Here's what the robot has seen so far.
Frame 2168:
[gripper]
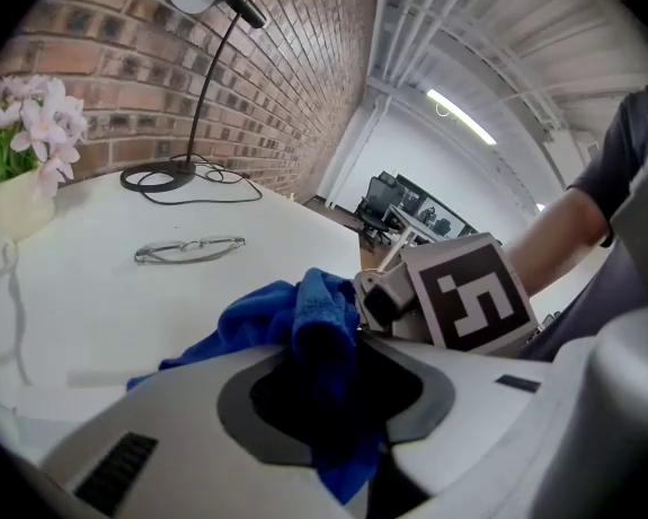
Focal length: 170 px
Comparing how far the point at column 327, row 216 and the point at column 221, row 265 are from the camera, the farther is the point at column 327, row 216.
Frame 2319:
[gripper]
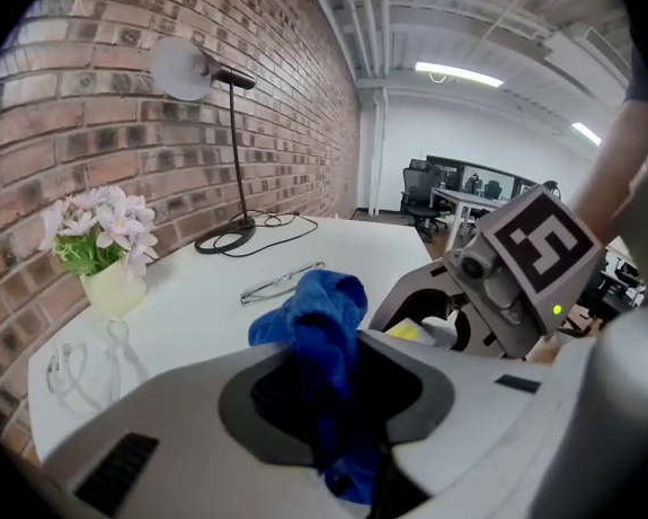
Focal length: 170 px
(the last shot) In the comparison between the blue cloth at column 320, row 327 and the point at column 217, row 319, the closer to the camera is the blue cloth at column 320, row 327.
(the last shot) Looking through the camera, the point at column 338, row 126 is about 58.2 in away.
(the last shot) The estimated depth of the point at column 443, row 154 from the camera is 98.1 in.
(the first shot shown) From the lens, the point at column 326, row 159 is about 102.0 in away.
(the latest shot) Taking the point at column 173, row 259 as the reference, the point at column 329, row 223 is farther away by 8.8 in.
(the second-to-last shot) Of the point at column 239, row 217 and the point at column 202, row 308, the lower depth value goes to the point at column 202, row 308.
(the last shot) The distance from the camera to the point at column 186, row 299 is 8.8 in.
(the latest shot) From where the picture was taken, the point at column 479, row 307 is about 3.8 in away.
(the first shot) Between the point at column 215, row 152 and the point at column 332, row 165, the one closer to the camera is the point at column 215, row 152.
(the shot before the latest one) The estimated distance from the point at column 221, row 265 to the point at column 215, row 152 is 22.5 in.
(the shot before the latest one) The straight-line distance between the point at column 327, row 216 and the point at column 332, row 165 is 43.2 in.
